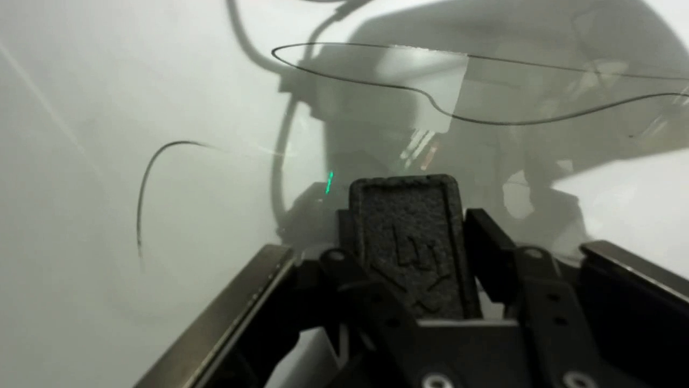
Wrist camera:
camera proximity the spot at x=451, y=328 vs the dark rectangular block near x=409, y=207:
spot at x=451, y=328
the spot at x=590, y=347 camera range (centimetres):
8
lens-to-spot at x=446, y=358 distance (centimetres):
7
